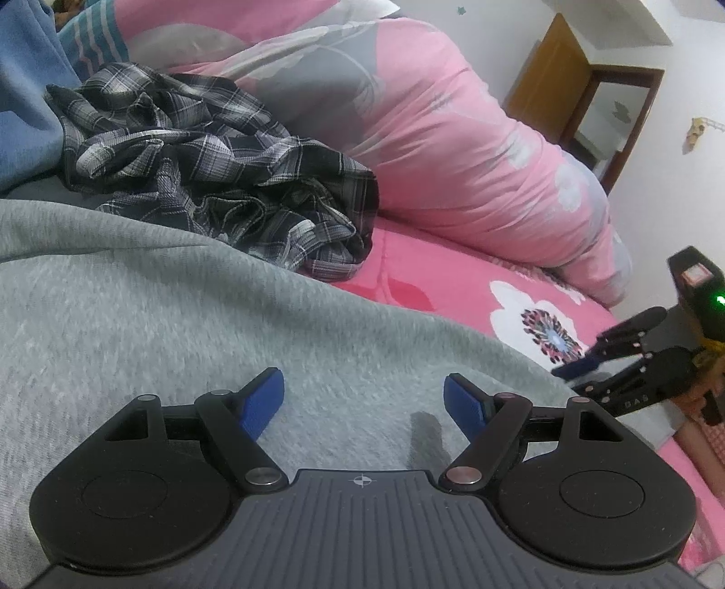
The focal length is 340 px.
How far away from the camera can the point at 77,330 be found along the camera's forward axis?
0.348 ft

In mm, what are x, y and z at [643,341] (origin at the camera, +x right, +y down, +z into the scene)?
(242, 36, 220)

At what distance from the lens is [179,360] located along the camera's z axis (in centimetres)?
13.3

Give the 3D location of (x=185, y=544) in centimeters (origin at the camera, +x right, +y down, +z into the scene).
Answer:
(-2.9, 3.9, 3.8)

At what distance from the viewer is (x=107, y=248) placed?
0.14 metres

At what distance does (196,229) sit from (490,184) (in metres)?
0.40

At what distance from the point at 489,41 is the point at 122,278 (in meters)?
2.58

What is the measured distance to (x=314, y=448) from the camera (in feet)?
0.43

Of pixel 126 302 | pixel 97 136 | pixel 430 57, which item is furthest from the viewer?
pixel 430 57

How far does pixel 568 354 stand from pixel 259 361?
383 millimetres

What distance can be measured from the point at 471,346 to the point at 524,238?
1.255 ft

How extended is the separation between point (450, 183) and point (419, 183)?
43mm

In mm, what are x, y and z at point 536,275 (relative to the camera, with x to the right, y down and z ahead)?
(345, -49, 623)

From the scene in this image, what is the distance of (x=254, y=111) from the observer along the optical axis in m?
0.28

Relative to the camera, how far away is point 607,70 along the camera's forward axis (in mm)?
1568

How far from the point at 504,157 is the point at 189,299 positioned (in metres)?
0.45

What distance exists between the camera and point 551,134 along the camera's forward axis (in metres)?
2.01

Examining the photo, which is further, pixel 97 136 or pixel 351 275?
pixel 351 275

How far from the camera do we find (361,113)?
333 millimetres

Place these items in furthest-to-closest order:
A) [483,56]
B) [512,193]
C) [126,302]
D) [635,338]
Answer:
1. [483,56]
2. [512,193]
3. [635,338]
4. [126,302]

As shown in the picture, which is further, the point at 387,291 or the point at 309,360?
the point at 387,291

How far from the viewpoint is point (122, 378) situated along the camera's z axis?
0.352 feet
